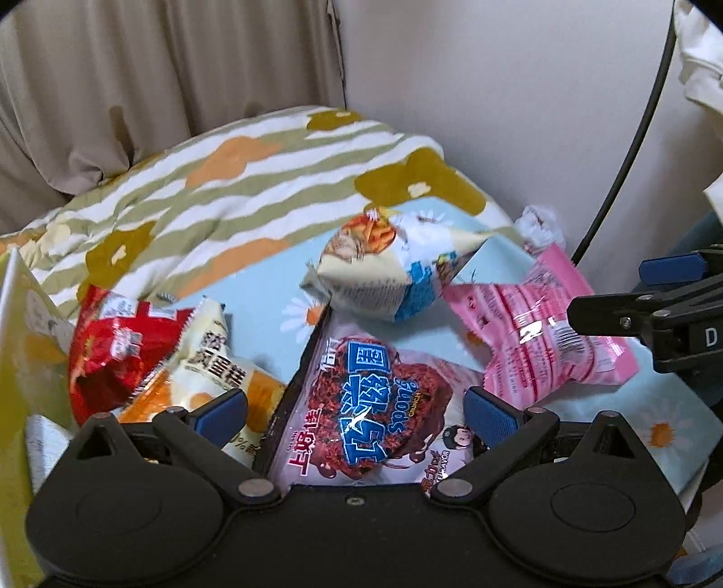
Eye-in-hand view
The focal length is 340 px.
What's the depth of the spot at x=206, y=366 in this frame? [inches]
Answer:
6.0
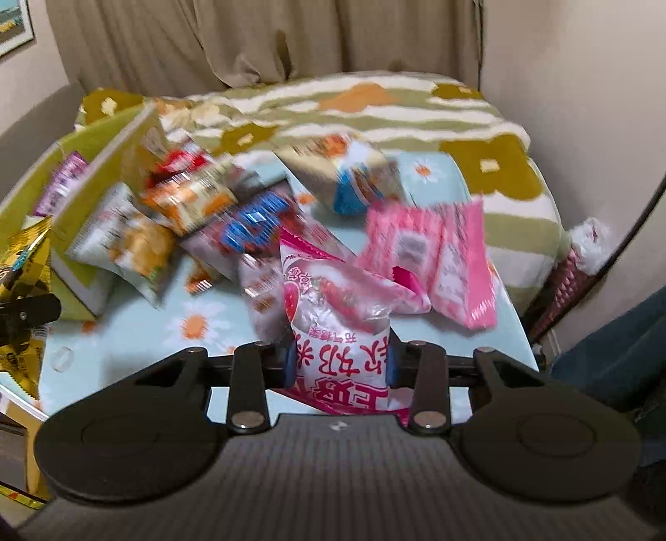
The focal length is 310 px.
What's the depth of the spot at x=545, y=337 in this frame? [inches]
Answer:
32.8
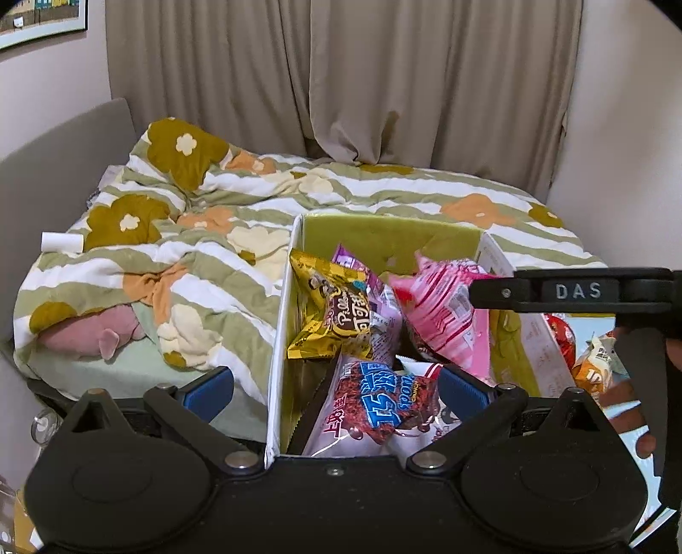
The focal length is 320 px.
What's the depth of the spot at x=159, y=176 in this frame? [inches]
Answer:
36.3
